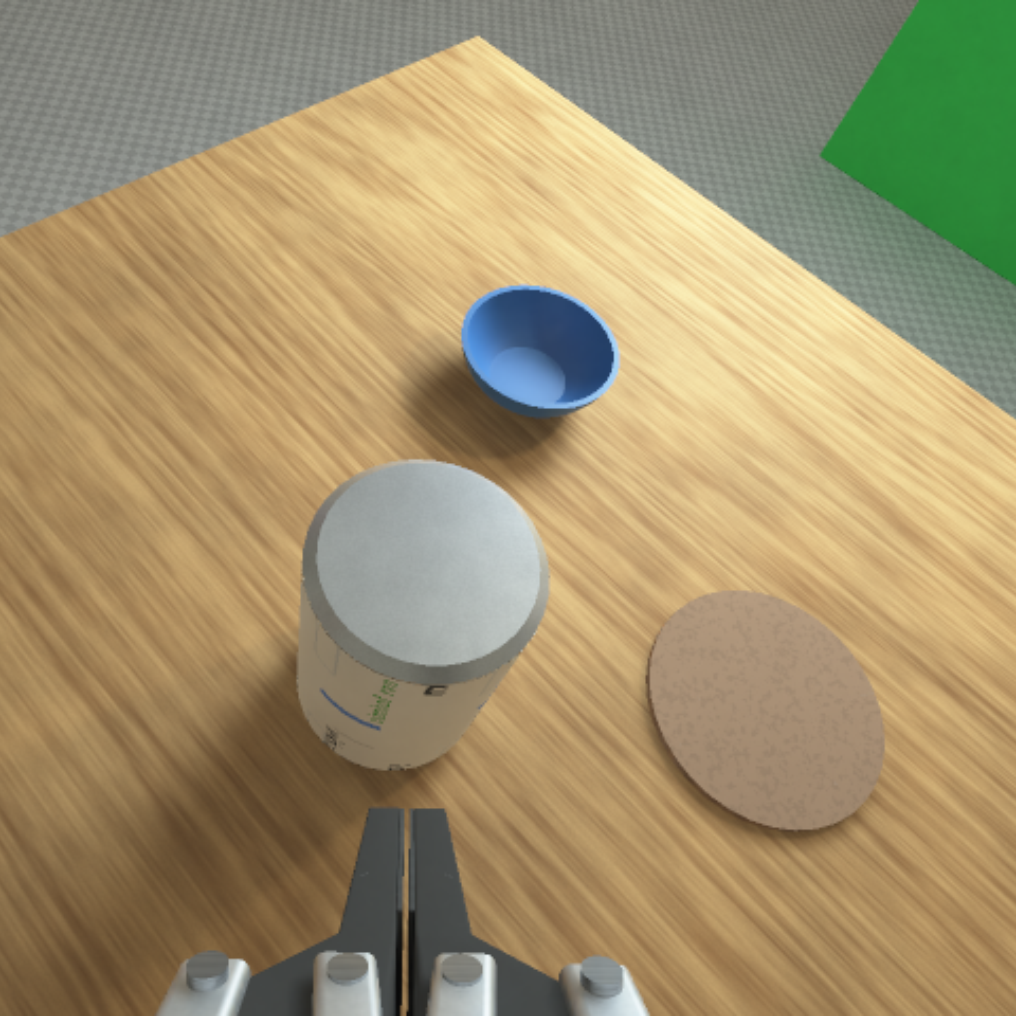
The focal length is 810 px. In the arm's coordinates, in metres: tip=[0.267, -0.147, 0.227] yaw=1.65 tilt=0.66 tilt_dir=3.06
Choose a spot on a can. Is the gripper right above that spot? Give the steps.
Can: at (413, 608)
Where the gripper would land if lowered vertically: (339, 938)
Offset right in the picture ~ 0.009 m
Offset up in the picture ~ 0.078 m
Picture right, in the arm's axes = (cos(yaw), sin(yaw)) = (cos(1.65), sin(1.65)) = (-0.079, 0.997)
Picture up, in the arm's axes = (-sin(yaw), cos(yaw)) = (-0.997, -0.079)
Move = offset right * picture right + offset up * picture up = 0.009 * (-0.079, 0.997) + 0.078 * (-0.997, -0.079) = (-0.078, 0.003) m
New position = tip + move = (0.267, -0.147) + (-0.078, 0.003) = (0.189, -0.144) m
Length of the move = sqrt((-0.078)**2 + 0.003**2) = 0.078 m
Lined up (within 0.02 m)? 0.078 >= 0.02, so no
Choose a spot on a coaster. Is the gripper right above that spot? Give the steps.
Coaster: at (765, 712)
Where the gripper would land if lowered vertically: (339, 938)
Offset right in the picture ~ 0.173 m
Offset up in the picture ~ 0.088 m
Picture right, in the arm's axes = (cos(yaw), sin(yaw)) = (cos(1.65), sin(1.65)) = (-0.079, 0.997)
Picture up, in the arm's axes = (-sin(yaw), cos(yaw)) = (-0.997, -0.079)
Move = offset right * picture right + offset up * picture up = 0.173 * (-0.079, 0.997) + 0.088 * (-0.997, -0.079) = (-0.101, 0.166) m
New position = tip + move = (0.267, -0.147) + (-0.101, 0.166) = (0.166, 0.019) m
Length of the move = sqrt((-0.101)**2 + 0.166**2) = 0.194 m
Lined up (within 0.02 m)? 0.194 >= 0.02, so no
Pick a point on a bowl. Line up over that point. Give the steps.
Bowl: at (538, 350)
Where the gripper would land if lowered vertically: (339, 938)
Offset right in the picture ~ 0.088 m
Offset up in the picture ~ 0.277 m
Picture right, in the arm's axes = (cos(yaw), sin(yaw)) = (cos(1.65), sin(1.65)) = (-0.079, 0.997)
Picture up, in the arm's axes = (-sin(yaw), cos(yaw)) = (-0.997, -0.079)
Move = offset right * picture right + offset up * picture up = 0.088 * (-0.079, 0.997) + 0.277 * (-0.997, -0.079) = (-0.283, 0.066) m
New position = tip + move = (0.267, -0.147) + (-0.283, 0.066) = (-0.016, -0.081) m
Length of the move = sqrt((-0.283)**2 + 0.066**2) = 0.291 m
Lined up already (within 0.02 m)? 0.291 >= 0.02, so no
